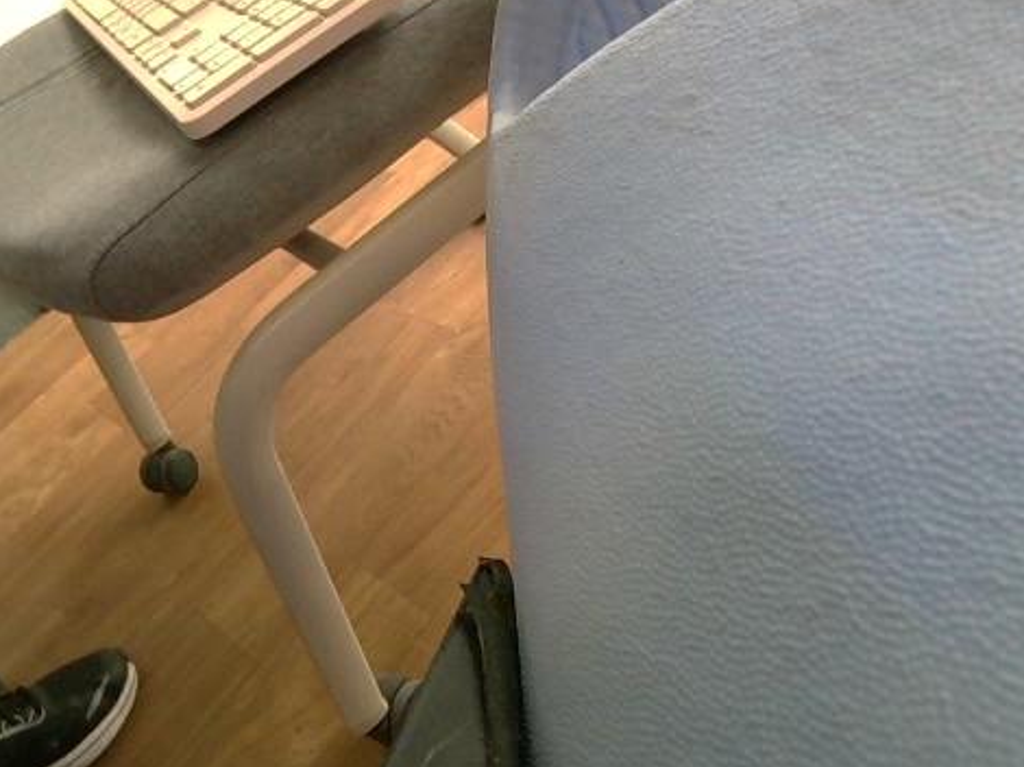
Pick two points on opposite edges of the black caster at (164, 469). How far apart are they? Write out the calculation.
Actual size ≈ 5.7 cm
Edges: (140, 469), (197, 469)
Size in the image = 197 - 140 = 57 px
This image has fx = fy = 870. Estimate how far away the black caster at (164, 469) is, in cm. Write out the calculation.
Distance = focal length * actual size / size in the image = 870 * 5.7 / 57 = 87.0 cm
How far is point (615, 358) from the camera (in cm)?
7.0
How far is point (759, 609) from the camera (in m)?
0.063
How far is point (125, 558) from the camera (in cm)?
90.9
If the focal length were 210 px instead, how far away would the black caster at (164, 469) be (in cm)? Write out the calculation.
Distance = focal length * actual size / size in the image = 210 * 5.7 / 57 = 21.0 cm
